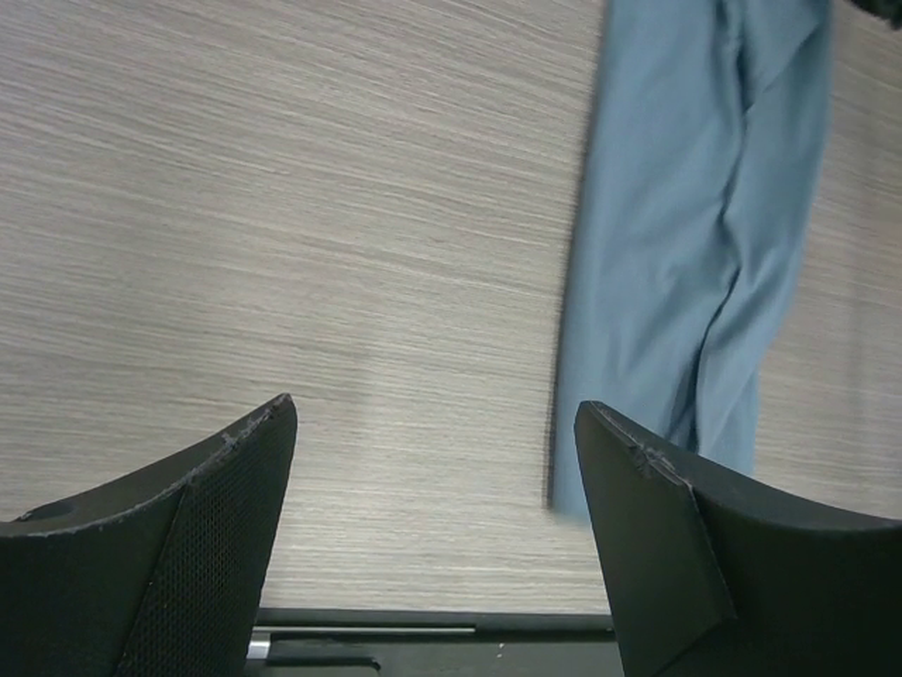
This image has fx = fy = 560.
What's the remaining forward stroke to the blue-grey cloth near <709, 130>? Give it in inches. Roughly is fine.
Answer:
About 13 inches.
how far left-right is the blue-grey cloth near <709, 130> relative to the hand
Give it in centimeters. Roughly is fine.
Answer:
Right by 22 centimeters.
